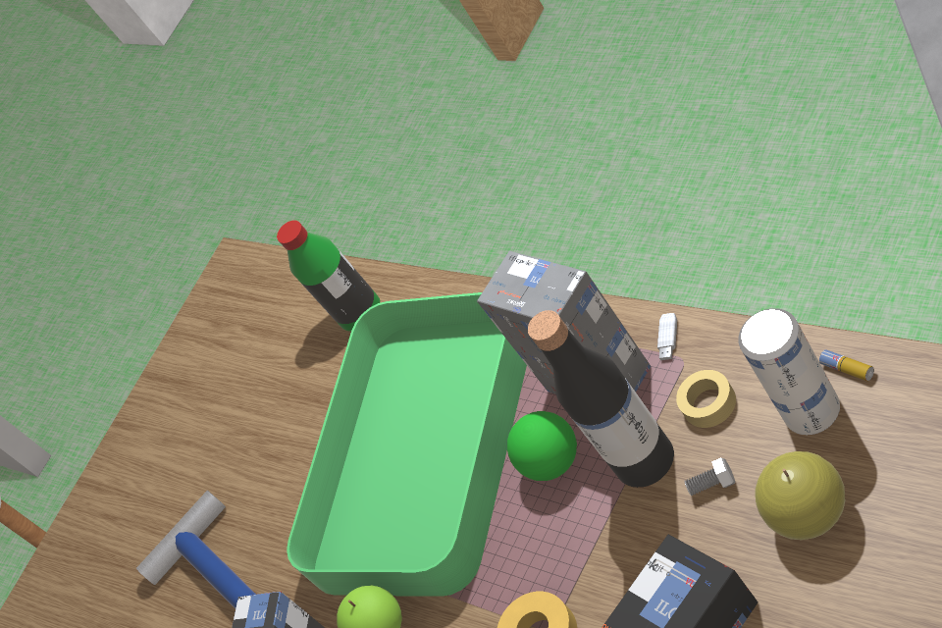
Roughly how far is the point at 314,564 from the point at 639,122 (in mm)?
1485

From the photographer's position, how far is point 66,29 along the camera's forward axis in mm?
4004

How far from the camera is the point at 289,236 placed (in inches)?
66.97

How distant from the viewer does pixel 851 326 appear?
2.449 meters

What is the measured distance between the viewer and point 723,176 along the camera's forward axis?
8.986ft

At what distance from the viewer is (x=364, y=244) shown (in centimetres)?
305.2

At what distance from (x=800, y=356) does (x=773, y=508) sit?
0.131 meters

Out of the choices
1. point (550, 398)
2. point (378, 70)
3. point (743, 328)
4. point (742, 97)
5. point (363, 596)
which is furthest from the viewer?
point (378, 70)

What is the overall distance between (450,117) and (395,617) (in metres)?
1.769

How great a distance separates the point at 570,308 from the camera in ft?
4.793

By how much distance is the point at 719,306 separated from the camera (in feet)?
8.478

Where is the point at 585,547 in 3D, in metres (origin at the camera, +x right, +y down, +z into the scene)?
(0.106, 0.216, 1.496)

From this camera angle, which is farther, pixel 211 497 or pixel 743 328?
pixel 211 497

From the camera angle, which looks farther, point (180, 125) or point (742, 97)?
point (180, 125)

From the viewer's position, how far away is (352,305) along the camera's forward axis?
176.8cm

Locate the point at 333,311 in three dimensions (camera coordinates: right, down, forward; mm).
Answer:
(-152, -3, 1773)

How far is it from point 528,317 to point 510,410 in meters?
0.176
